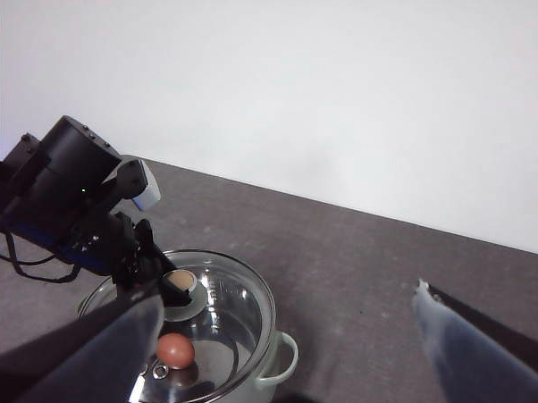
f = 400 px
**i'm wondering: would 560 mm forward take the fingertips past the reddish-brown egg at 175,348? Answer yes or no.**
Yes

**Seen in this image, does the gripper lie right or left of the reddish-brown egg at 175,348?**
Right

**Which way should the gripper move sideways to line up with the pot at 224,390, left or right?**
Left

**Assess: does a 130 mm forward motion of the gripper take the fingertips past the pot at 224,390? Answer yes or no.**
No

